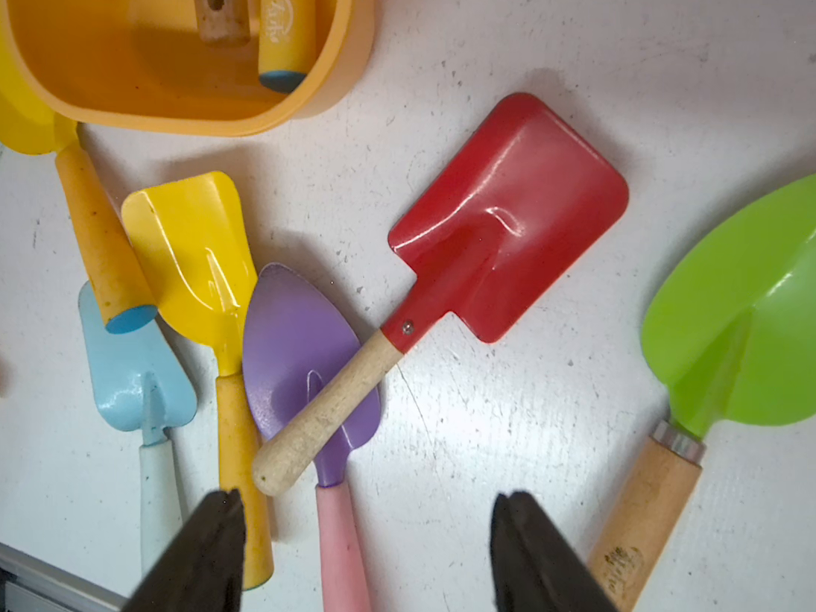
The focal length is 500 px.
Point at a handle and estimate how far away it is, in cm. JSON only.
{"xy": [285, 456], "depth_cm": 23.5}
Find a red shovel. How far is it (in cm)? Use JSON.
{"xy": [528, 195], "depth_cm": 21.6}
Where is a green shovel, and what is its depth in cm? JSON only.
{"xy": [767, 310], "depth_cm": 19.9}
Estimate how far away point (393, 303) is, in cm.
25.3
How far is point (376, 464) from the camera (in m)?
0.266
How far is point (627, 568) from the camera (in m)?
0.205
